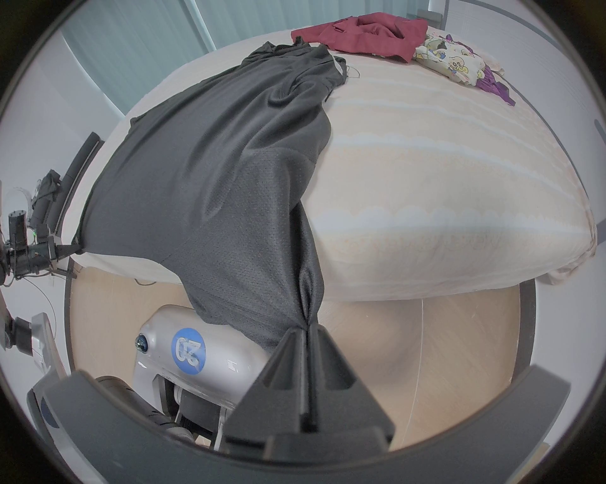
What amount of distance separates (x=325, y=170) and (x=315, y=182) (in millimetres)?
14

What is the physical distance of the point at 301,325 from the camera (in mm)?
87

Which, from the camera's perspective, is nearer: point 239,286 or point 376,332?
point 239,286

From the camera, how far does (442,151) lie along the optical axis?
0.112 meters

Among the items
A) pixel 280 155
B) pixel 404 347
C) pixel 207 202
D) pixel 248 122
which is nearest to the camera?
pixel 280 155

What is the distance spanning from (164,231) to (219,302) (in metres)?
0.091

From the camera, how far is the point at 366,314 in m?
0.458

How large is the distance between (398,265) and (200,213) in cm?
16.5

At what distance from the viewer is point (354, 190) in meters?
0.113

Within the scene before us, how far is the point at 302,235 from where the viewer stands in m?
0.105

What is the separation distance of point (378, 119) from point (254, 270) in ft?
0.588

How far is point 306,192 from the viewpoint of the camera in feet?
0.386

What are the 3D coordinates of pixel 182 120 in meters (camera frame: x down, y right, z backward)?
(-0.183, -0.181, -0.175)

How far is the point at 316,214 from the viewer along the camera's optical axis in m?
0.113

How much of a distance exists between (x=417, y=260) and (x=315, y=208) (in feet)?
0.294

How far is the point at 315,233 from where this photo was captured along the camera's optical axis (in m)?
0.113

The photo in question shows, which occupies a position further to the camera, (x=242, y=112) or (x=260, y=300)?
(x=242, y=112)

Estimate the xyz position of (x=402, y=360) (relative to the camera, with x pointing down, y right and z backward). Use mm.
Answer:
(367, 309, -394)

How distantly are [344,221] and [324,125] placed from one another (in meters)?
0.091

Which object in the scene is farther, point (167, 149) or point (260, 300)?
point (167, 149)

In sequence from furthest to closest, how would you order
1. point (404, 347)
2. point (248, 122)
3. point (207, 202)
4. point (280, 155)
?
point (404, 347) → point (248, 122) → point (207, 202) → point (280, 155)

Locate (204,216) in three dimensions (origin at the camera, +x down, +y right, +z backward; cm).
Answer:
(-2.1, -7.9, -11.8)

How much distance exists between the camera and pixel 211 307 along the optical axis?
0.115m
